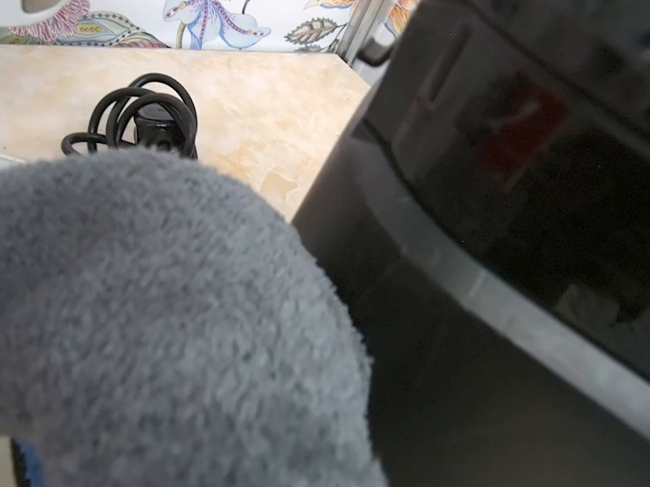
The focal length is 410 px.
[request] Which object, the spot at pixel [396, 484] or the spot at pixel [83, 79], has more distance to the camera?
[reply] the spot at pixel [83, 79]
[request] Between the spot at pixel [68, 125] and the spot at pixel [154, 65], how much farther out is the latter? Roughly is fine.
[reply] around 0.10 m
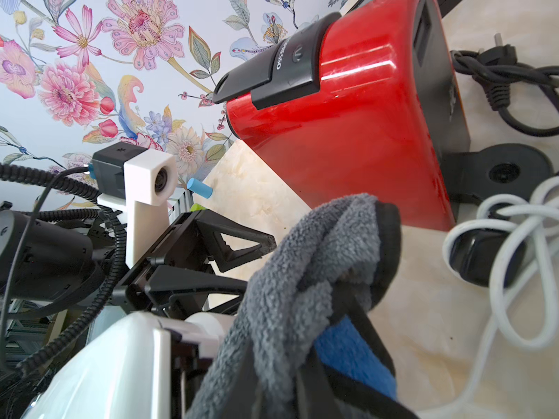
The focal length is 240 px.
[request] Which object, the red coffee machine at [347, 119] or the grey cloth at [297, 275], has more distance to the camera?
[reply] the red coffee machine
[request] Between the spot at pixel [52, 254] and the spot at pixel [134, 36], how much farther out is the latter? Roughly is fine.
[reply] around 0.30 m
